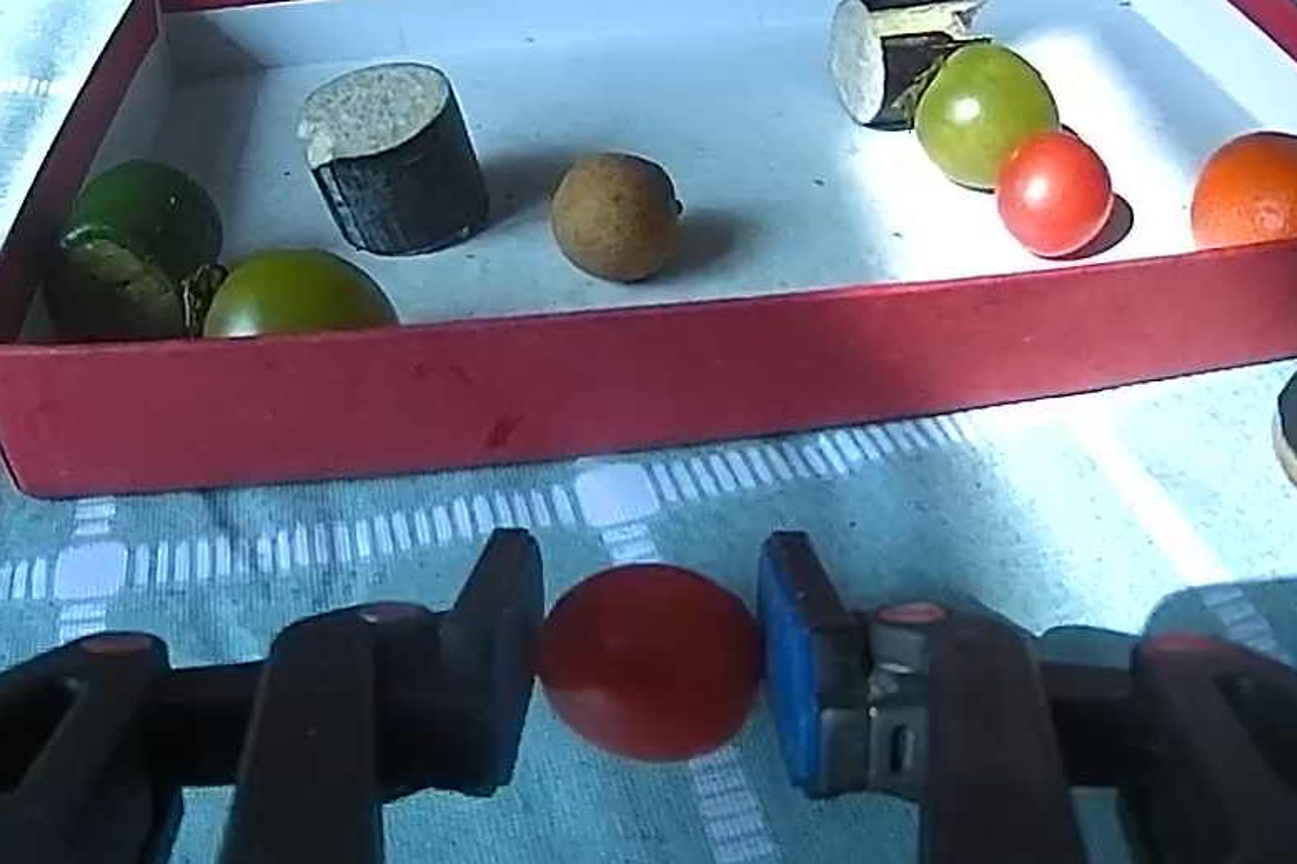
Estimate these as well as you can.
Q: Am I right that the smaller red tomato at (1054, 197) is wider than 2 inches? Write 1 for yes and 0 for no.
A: 0
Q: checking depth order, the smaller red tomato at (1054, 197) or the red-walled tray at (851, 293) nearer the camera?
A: the red-walled tray
